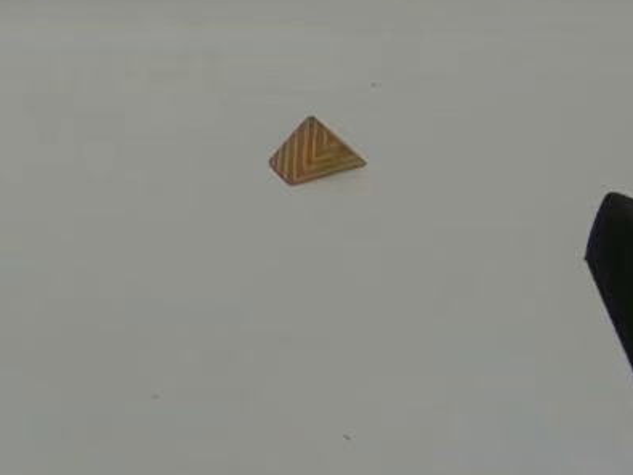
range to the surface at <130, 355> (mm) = 443
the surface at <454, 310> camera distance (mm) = 486
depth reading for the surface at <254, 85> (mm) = 629
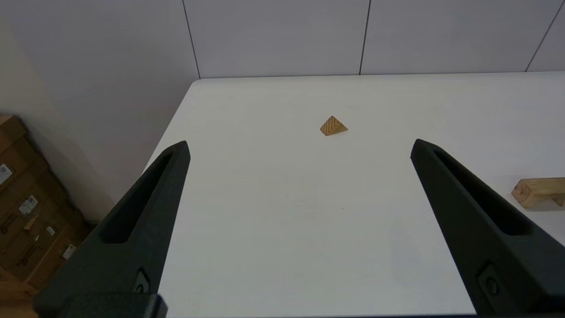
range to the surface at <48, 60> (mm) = 730
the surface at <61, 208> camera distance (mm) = 1078
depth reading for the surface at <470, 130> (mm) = 546
